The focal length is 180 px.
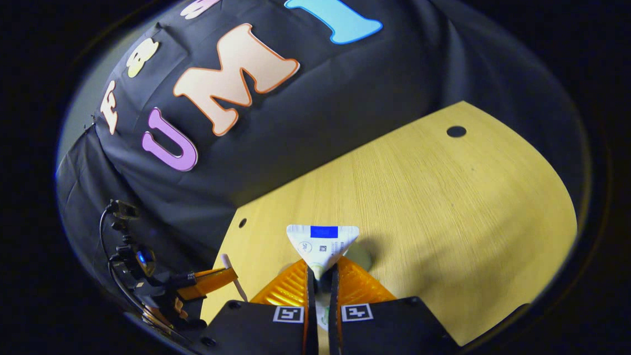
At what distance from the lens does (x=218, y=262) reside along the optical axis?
2.122 ft

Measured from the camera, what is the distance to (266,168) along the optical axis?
64.8 centimetres

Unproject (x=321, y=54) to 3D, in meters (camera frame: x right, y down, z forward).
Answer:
(0.013, -0.378, 0.373)

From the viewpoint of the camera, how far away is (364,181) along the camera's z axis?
0.451 m

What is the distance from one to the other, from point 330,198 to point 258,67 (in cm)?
47.7

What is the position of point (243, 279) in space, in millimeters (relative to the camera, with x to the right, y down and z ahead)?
(-234, 365, 450)

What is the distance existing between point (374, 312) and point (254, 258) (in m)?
0.543

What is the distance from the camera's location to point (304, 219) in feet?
1.606

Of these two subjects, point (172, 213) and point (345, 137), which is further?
point (172, 213)

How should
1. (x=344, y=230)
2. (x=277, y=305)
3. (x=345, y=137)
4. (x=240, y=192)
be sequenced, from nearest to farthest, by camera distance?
(x=277, y=305), (x=344, y=230), (x=345, y=137), (x=240, y=192)

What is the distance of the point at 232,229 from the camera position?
2.540 ft

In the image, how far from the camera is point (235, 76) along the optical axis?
41.1 cm

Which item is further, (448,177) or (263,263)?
(263,263)

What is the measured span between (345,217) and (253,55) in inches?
22.22

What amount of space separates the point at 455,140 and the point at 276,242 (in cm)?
58.6

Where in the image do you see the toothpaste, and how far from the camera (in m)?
(322, 245), 0.117 m

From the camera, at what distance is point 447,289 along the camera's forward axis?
0.494 feet

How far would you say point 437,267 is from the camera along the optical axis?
0.190 meters
